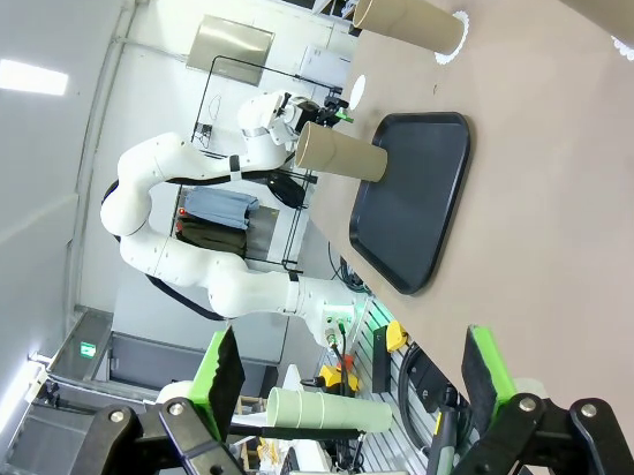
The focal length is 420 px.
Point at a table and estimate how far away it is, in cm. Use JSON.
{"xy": [571, 200], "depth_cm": 34.6}
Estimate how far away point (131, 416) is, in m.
0.10
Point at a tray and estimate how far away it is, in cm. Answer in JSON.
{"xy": [416, 195], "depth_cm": 62.7}
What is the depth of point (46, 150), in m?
2.90
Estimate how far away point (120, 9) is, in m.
3.42
